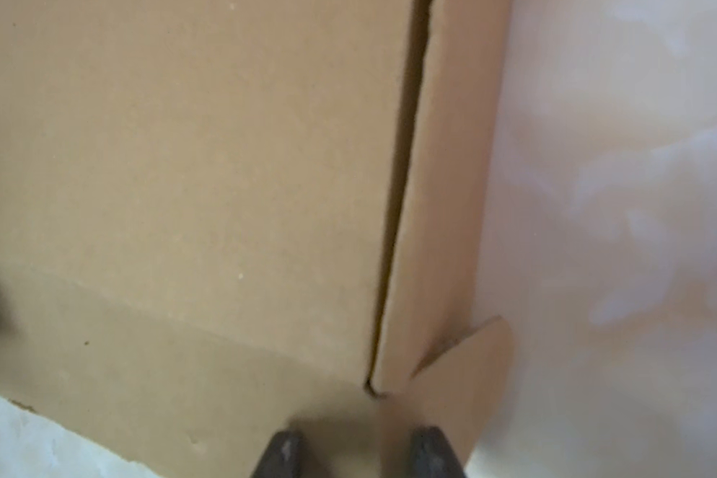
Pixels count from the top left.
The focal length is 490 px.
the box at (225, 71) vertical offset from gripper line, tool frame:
up 6.2 centimeters
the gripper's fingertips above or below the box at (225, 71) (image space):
below
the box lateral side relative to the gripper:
left
